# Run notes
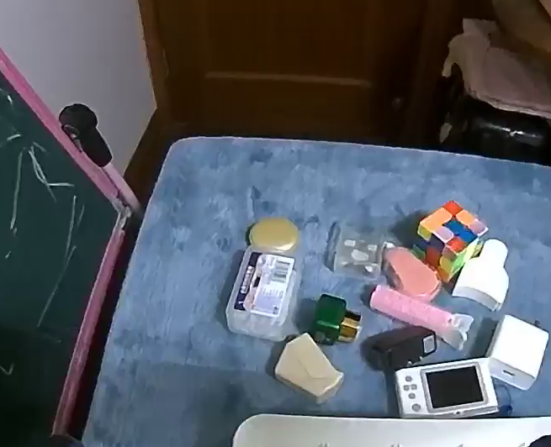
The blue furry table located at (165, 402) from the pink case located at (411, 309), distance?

9.8 in

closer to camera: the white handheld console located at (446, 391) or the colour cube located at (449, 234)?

the white handheld console

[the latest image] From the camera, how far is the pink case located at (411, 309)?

19.1 in

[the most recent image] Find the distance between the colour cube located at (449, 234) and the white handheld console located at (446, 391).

6.4 in

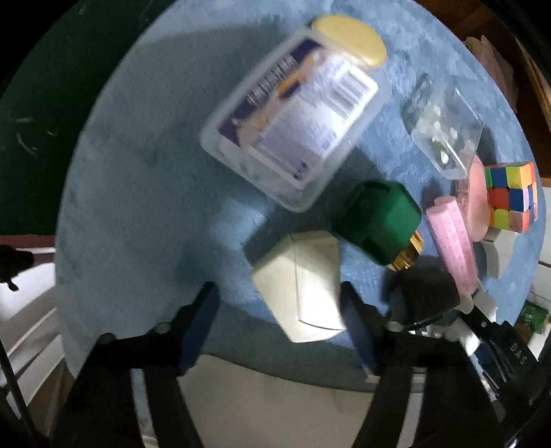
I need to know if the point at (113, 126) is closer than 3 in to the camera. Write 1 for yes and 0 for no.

0

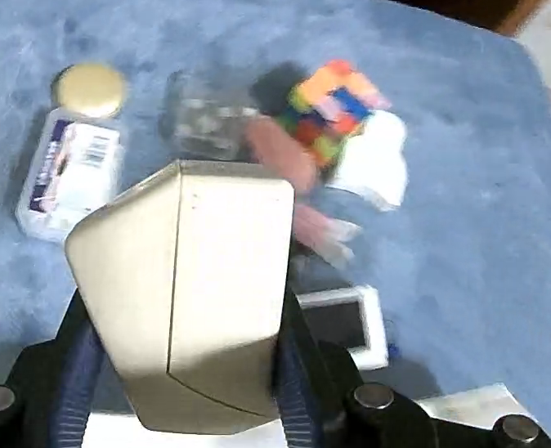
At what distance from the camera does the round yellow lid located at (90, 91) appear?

13.7 in

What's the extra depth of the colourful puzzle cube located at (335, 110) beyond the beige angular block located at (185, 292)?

10.4 in

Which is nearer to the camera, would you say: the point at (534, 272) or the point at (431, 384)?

the point at (431, 384)

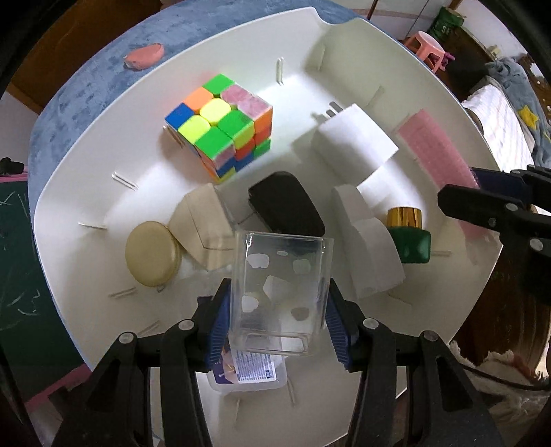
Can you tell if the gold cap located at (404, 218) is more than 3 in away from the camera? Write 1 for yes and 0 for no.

1

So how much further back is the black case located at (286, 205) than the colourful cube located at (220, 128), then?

1.1 in

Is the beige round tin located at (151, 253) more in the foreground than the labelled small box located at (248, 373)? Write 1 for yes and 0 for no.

0

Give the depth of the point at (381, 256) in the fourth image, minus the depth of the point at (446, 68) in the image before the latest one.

-14.9 in

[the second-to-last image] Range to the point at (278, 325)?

4.1 in

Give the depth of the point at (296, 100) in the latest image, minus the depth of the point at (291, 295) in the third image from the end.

2.8 in

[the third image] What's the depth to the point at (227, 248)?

3.9 in

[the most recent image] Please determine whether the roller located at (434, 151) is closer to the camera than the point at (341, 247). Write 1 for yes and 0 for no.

1

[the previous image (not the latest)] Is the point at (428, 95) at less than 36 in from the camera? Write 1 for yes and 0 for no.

1

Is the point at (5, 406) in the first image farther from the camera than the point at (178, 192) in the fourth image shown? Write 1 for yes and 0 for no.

1

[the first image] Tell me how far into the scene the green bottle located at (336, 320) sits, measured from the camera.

18.3 in

